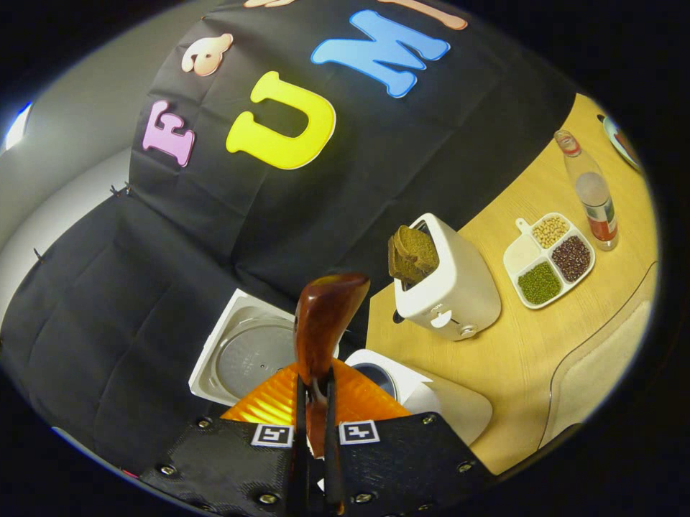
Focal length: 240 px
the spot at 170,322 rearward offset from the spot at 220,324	0.380 m
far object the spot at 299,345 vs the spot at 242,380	The spot at 242,380
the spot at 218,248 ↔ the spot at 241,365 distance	0.715 m
